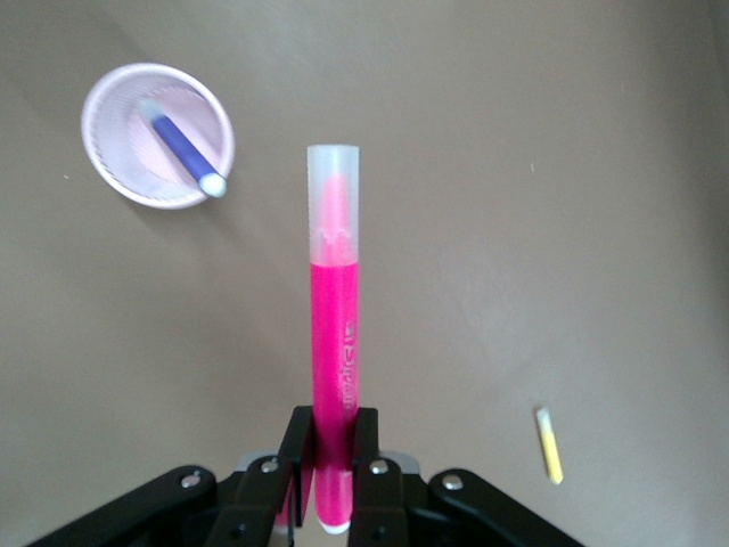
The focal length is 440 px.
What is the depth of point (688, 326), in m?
0.616
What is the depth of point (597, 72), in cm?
46.1
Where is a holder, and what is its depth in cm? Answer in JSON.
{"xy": [115, 107], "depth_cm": 30.2}
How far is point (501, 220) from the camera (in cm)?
48.5
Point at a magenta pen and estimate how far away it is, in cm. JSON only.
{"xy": [334, 319], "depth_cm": 12.9}
